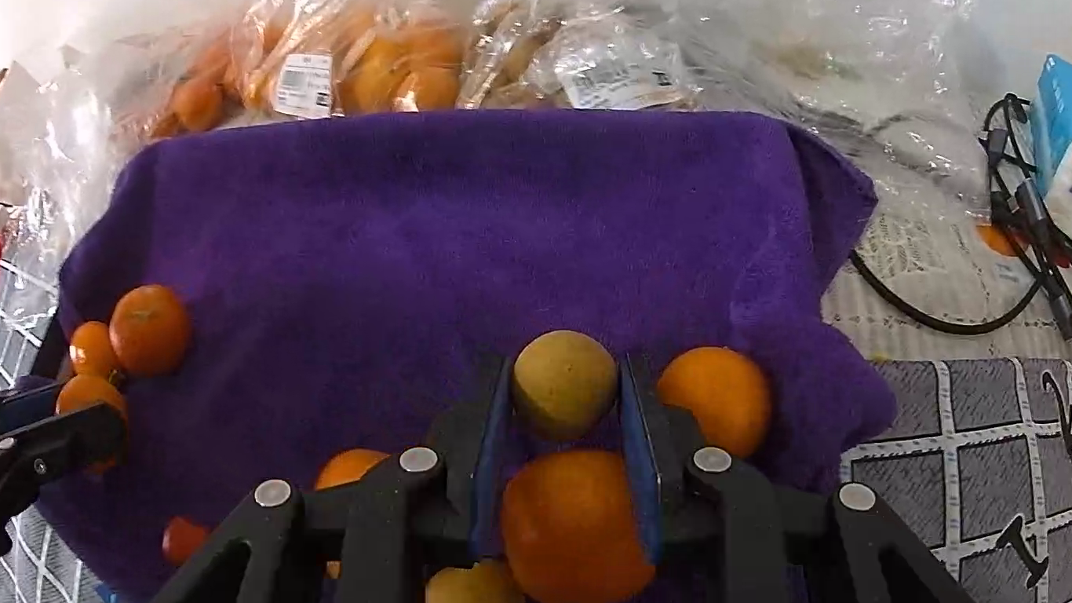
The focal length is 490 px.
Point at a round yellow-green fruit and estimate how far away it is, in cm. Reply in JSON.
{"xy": [565, 372], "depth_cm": 10.8}
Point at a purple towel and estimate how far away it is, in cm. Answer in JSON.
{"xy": [343, 262], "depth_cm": 18.1}
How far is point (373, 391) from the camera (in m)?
0.147
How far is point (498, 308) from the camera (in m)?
0.163
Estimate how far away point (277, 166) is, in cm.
19.8
